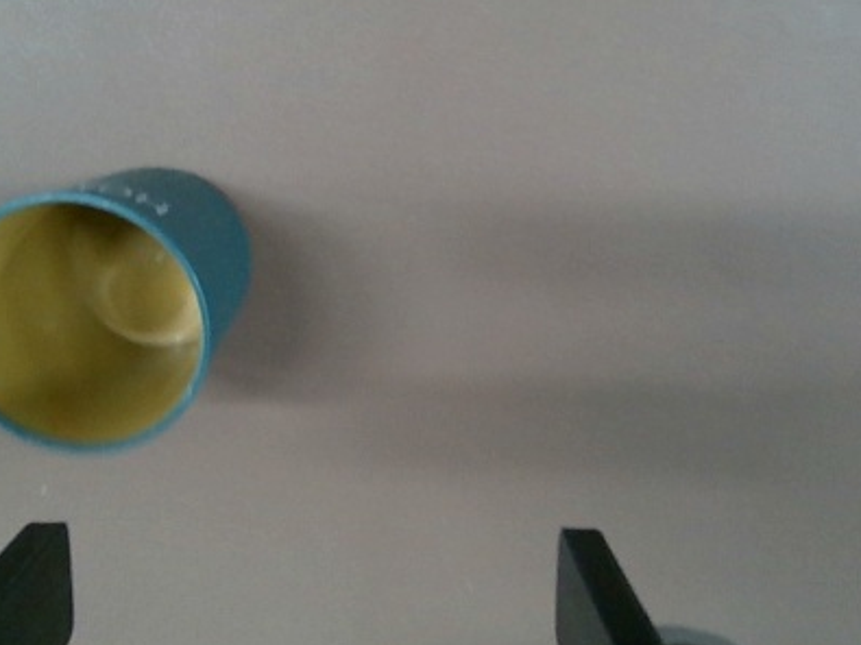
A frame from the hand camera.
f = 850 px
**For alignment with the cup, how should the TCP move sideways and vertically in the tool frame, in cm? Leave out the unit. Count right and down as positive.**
[-11, -1]

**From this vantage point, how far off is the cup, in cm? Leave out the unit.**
34

